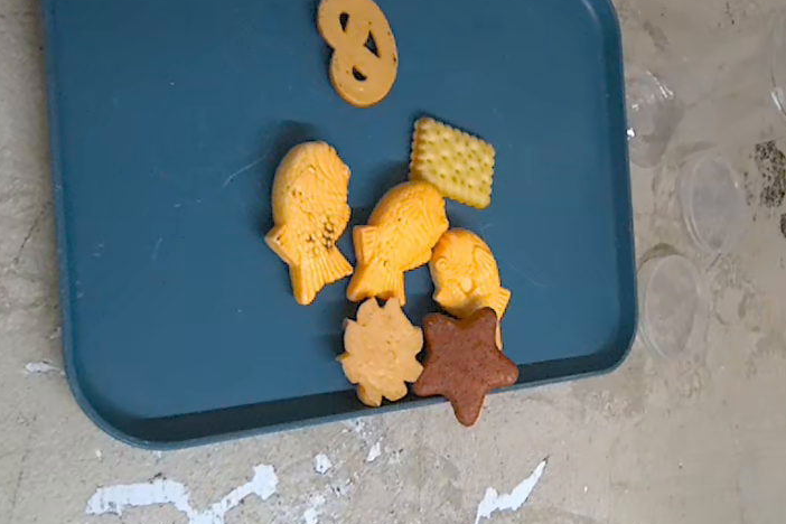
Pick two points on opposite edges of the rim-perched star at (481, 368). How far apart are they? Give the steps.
Actual span ~ 4.5 cm
Opposite edges: (424, 359), (518, 374)
Span in pixels = sqrt((518 - 424)**2 + (374 - 359)**2) = 95 px
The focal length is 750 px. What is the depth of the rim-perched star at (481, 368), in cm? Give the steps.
Distance from the camera = focal length * actual span / span in pixels = 750 * 4.5 / 95 = 35.5 cm
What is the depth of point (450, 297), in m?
0.36
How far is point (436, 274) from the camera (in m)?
0.36
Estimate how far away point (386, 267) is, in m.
0.34
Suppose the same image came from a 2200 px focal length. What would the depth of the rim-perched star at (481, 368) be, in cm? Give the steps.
Distance from the camera = focal length * actual span / span in pixels = 2200 * 4.5 / 95 = 104.2 cm
